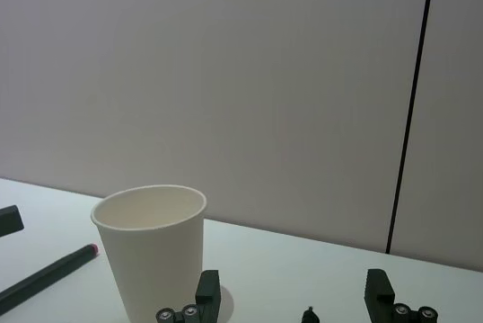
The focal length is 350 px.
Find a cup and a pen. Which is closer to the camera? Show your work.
Cup: pixel (166, 270), depth ≈ 26.8 cm
Pen: pixel (24, 290), depth ≈ 34.2 cm
Depths: 26.8 < 34.2
Closer to the camera: cup
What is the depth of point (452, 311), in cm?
34.0
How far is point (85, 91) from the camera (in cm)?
51.3
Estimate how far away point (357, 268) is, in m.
0.407
